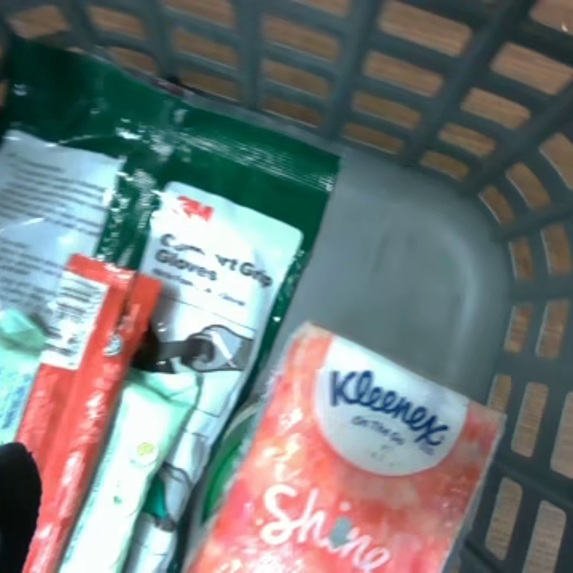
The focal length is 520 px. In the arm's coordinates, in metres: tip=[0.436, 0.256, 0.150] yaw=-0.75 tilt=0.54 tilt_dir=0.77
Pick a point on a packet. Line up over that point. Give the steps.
Packet: pixel (350, 500)
Going straight down, the gripper lands at: (301, 445)
Error right in the image ~ 0.012 m
Error up in the image ~ -0.012 m
Image right, in the arm's axes = (cos(yaw), sin(yaw)) = (cos(-0.75), sin(-0.75)) = (0.732, -0.682)
Image up, in the arm's axes = (-sin(yaw), cos(yaw)) = (0.682, 0.732)
Move = error right * image right + error up * image up = 0.012 * (0.732, -0.682) + (-0.012) * (0.682, 0.732) = (0.001, -0.017) m
Target = tip + move = (0.436, 0.256) + (0.001, -0.017) = (0.437, 0.239) m
Distance to move = sqrt(0.001**2 + (-0.017)**2) = 0.017 m
Lined up already (within 0.02 m)? 0.017 < 0.02, so yes
